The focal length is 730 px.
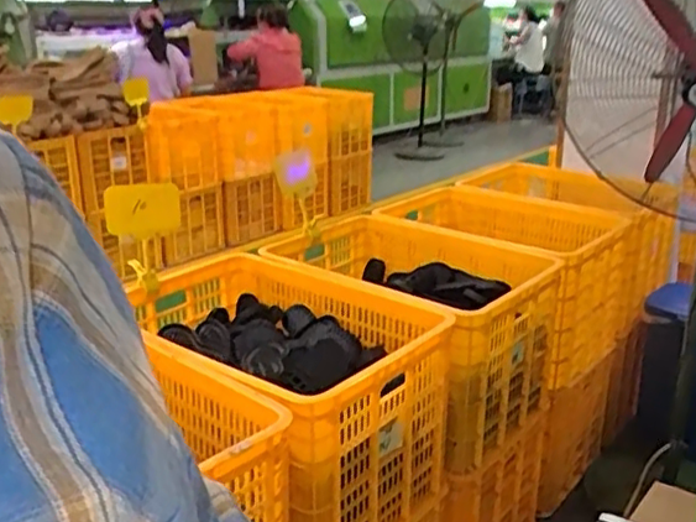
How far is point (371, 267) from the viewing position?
2215 mm

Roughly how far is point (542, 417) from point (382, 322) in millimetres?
615

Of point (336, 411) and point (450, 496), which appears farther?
point (450, 496)

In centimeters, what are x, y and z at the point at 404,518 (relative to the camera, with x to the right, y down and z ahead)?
(11.1, 50.2, 141.5)

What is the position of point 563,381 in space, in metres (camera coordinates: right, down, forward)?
(0.571, 0.320, 1.919)

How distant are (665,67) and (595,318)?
712 mm

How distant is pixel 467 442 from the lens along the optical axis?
5.114 feet

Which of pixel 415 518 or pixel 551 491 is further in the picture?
pixel 551 491

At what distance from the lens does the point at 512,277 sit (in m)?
1.84

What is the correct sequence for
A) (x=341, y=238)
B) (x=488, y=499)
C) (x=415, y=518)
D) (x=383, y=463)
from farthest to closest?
(x=341, y=238), (x=488, y=499), (x=415, y=518), (x=383, y=463)

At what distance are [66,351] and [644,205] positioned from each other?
2152 millimetres

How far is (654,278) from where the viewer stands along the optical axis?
2405mm

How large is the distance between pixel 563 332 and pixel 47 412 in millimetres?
1835

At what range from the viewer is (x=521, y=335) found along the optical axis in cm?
162.7

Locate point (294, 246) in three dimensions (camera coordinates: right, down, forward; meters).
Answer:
(-0.138, -0.037, 1.893)

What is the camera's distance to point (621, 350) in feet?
7.71

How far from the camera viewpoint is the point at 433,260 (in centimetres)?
204.7

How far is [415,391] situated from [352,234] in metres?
1.01

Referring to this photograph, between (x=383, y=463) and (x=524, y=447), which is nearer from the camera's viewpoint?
(x=383, y=463)

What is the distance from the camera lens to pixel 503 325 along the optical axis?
153.4cm

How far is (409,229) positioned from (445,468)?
778 mm

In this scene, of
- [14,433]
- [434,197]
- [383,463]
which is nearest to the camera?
[14,433]

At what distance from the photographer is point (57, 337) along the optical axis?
170mm
